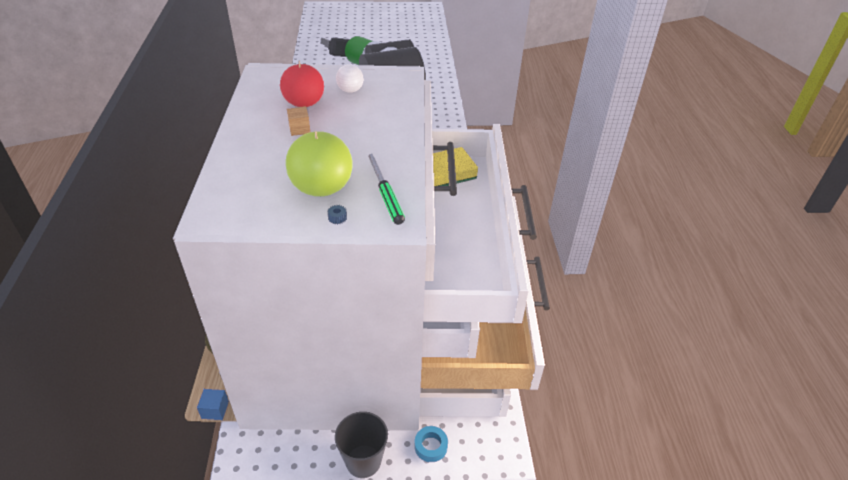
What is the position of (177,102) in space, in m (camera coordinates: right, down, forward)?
(-0.682, -0.380, 1.707)

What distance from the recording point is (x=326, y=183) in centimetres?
75.3

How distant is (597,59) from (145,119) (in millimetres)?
1438

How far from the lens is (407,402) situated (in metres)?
0.971

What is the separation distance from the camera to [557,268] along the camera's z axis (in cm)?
257.0

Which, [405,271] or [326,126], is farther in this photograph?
[326,126]

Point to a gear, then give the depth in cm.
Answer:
[337, 214], 75.2 cm

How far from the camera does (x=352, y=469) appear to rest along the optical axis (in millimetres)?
944

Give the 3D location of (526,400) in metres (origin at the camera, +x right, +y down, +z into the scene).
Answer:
(0.350, 0.549, 2.110)

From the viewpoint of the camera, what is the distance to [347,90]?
967mm

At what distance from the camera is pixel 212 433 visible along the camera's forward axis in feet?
6.486

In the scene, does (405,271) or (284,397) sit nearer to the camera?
(405,271)

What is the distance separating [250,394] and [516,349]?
43.5 cm

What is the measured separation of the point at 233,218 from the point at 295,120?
192mm

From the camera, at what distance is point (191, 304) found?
5.880ft

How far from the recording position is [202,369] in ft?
3.624

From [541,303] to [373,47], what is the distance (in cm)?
80.6

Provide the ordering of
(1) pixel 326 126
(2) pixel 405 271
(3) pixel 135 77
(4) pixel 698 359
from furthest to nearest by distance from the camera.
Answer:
1. (4) pixel 698 359
2. (3) pixel 135 77
3. (1) pixel 326 126
4. (2) pixel 405 271
